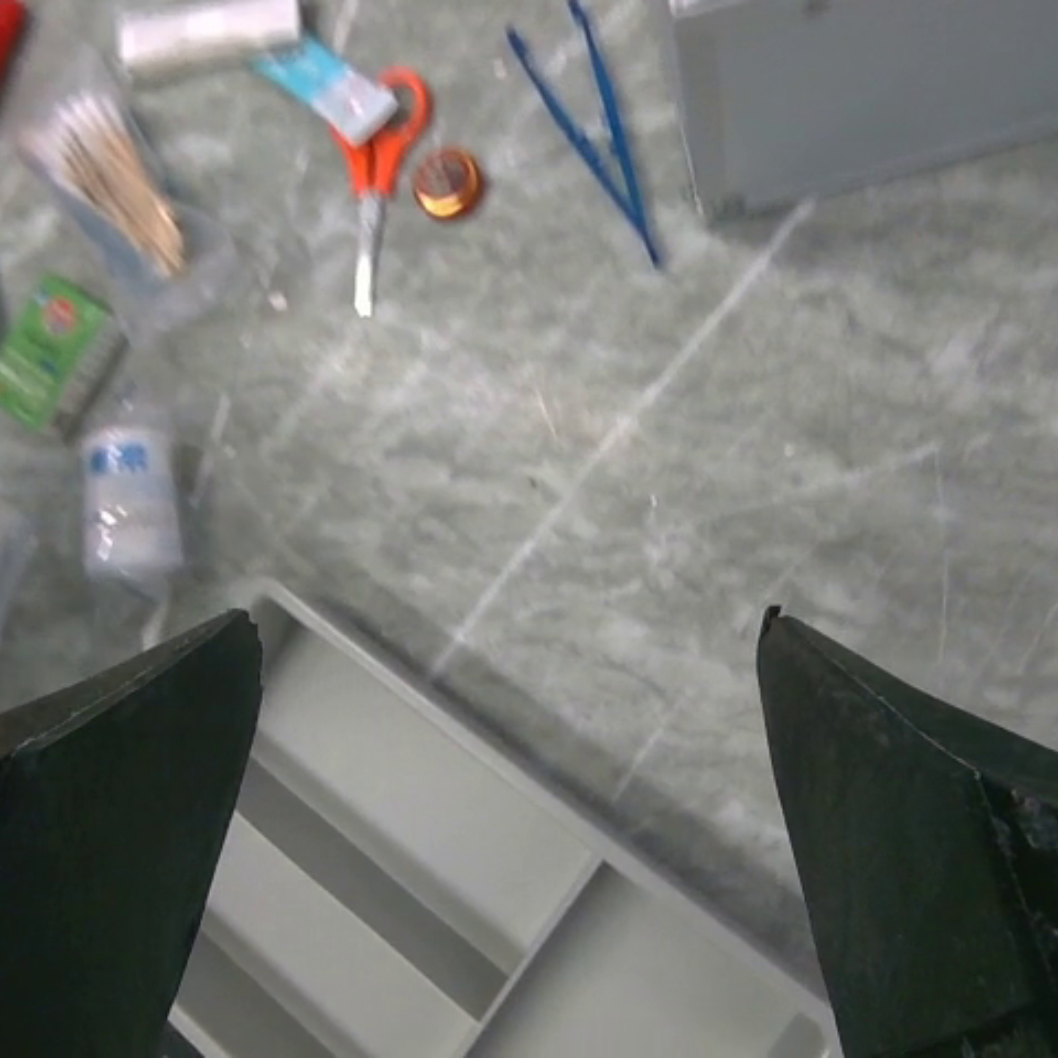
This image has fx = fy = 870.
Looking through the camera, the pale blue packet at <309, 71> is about 0.334 m away.
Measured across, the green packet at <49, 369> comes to 0.040 m.
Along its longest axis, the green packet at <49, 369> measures 0.058 m.
